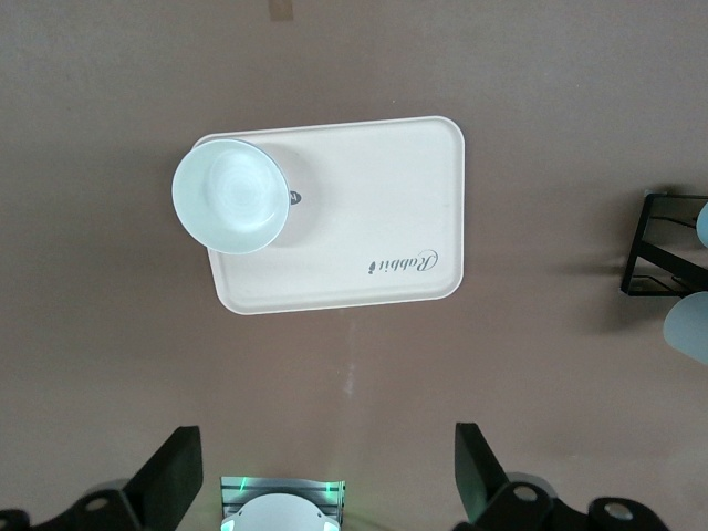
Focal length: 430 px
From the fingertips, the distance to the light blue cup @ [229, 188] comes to 0.37 meters.
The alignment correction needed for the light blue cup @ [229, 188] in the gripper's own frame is 0.13 meters to the left and 0.13 meters up.
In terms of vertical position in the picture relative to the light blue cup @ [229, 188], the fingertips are further down.
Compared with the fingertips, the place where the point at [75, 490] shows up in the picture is lower.
